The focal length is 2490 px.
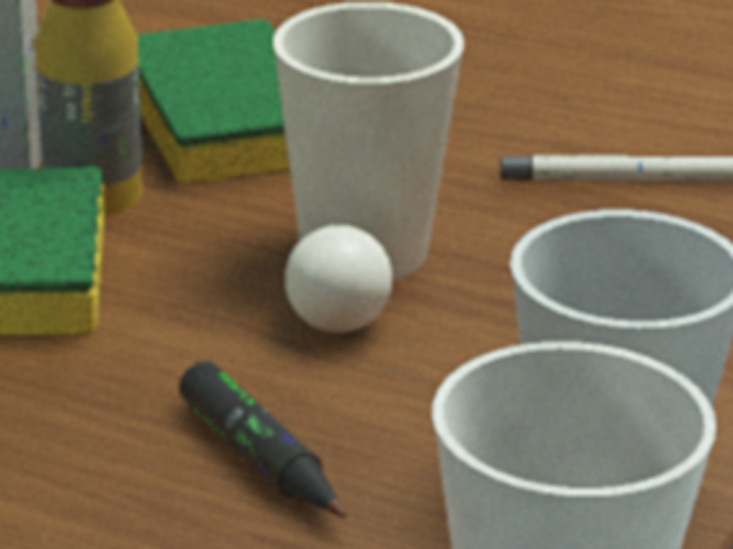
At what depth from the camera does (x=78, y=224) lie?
3.397 feet

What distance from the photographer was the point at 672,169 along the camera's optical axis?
3.693 feet

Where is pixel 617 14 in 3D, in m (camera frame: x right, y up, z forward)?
(0.128, 0.133, 1.292)

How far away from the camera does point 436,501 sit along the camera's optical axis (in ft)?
2.99

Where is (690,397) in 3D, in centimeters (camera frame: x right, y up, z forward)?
(10.5, -4.0, 81.6)

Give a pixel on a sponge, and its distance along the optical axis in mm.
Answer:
(213, 99), 1143 mm

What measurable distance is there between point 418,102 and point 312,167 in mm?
54

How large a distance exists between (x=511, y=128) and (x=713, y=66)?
0.404 ft

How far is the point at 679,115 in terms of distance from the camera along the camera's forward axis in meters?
1.19

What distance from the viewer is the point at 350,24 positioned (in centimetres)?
105.8

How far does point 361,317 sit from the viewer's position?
997mm

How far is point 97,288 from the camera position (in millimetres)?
1025

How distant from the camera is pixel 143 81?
1164 mm
